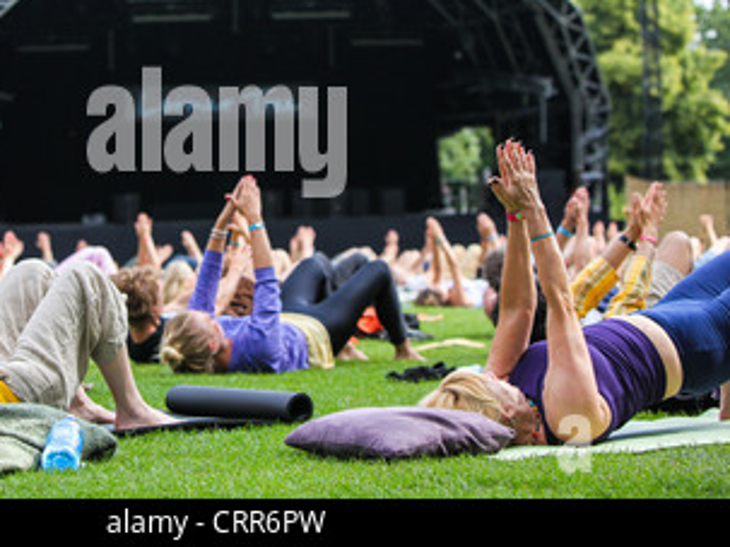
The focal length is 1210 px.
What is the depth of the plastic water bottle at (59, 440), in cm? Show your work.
Endpoints: (66, 416), (66, 471)
Real size ≈ 17.1 cm
Apparent size = 471 - 416 = 55 px
Depth = focal length × real size / apparent size = 1210 × 17.1 / 55 = 376.2 cm
